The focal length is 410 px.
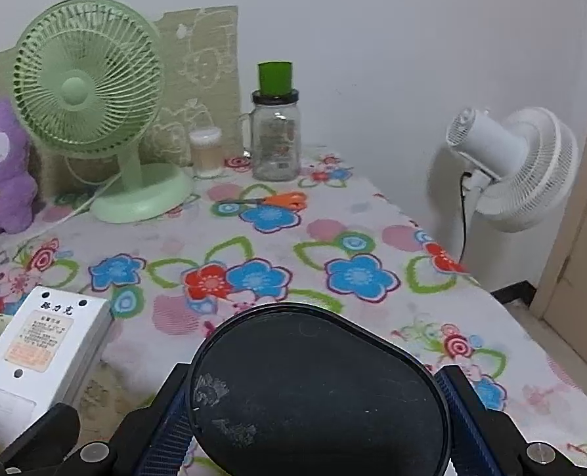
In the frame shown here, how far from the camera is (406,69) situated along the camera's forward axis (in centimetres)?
76.2

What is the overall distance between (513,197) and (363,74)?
0.39 meters

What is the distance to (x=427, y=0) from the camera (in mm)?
684

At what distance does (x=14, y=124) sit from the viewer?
20.45 inches

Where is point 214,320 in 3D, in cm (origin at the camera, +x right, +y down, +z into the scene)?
(-7.8, 8.0, 38.4)

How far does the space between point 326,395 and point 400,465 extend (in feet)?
0.08

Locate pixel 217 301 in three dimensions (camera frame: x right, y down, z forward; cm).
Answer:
(-7.8, 6.4, 40.8)

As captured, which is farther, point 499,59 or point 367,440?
point 499,59

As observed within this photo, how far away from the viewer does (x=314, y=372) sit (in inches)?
3.77

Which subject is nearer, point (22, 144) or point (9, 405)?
point (9, 405)

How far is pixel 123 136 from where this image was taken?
0.48 m

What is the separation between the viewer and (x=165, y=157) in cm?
70.6

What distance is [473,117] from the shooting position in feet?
2.29

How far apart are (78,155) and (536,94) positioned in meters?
1.05

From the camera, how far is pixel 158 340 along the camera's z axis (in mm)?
364

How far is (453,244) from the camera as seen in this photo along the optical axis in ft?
3.57

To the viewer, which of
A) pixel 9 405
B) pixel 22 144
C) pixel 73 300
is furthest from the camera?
pixel 22 144

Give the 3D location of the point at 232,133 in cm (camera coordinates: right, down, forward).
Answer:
(-11.4, -19.3, 72.4)

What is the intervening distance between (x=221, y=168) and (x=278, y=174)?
109 mm

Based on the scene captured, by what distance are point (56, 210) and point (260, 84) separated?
15.56 inches

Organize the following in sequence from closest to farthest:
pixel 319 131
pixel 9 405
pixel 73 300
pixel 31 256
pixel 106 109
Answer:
1. pixel 9 405
2. pixel 73 300
3. pixel 106 109
4. pixel 31 256
5. pixel 319 131

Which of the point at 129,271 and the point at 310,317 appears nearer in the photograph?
the point at 310,317

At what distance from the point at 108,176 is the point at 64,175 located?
0.274 ft
